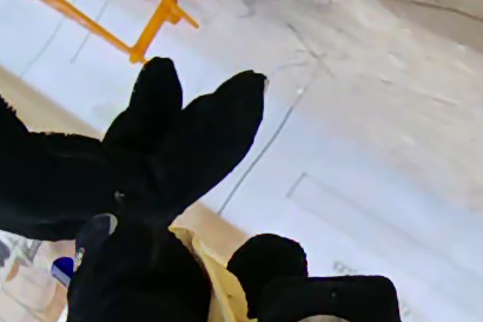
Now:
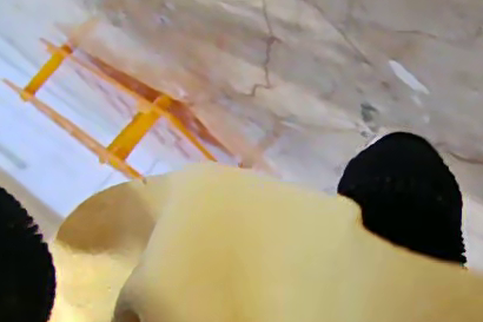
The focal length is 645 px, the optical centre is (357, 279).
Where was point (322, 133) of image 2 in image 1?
out of view
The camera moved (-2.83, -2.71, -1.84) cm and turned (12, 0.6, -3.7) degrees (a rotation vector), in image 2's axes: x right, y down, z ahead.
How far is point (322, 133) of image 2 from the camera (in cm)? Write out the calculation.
In image 1: out of view, so can't triangulate
Estimated depth ≈ 26.2 cm
